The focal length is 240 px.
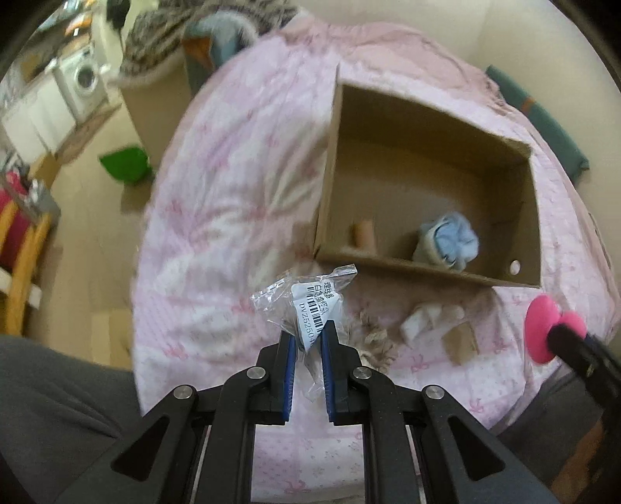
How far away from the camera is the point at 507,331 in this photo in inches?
9.04

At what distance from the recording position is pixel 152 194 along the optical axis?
278 mm

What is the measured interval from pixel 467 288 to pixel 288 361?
281 mm

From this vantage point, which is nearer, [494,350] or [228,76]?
[494,350]

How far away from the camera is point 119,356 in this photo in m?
0.475

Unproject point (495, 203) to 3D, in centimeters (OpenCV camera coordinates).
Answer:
(29.5, -9.6, 28.3)

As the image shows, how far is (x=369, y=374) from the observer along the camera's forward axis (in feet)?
0.248

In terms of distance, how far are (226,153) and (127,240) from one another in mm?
783

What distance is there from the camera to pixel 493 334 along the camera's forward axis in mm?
233

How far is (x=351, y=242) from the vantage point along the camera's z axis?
277mm

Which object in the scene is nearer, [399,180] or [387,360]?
[387,360]

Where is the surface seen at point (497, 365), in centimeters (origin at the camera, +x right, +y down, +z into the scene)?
(24.0, 12.8, 21.1)

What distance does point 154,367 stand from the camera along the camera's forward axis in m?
0.175

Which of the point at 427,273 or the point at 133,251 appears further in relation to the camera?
the point at 133,251

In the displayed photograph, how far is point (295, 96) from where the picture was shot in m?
0.404

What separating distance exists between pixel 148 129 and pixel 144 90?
195 mm

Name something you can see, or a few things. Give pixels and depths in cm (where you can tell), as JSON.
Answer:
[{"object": "wooden chair", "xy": [26, 267]}, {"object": "washing machine", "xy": [85, 81]}, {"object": "green bin", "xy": [126, 163], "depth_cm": 74.4}, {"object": "open cardboard box", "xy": [534, 232]}, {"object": "barcode label", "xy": [310, 302], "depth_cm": 11.0}, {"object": "beige lace scrunchie", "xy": [372, 333]}]

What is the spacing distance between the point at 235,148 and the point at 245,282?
208 millimetres
